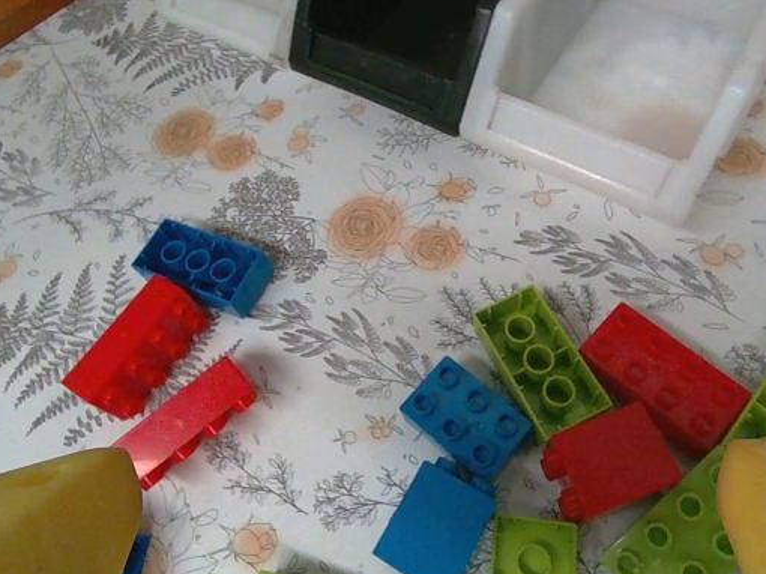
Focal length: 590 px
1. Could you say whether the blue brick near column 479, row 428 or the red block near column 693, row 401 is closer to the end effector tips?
blue brick
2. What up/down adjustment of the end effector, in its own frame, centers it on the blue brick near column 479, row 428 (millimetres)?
95 down
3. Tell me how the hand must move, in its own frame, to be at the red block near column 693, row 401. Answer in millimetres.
111 right, 85 down, 120 forward
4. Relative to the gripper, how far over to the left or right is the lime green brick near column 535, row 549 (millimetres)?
43 right
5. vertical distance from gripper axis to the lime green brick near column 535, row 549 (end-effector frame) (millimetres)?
127 down
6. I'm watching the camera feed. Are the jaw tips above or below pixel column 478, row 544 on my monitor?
above
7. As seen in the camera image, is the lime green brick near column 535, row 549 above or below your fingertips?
below
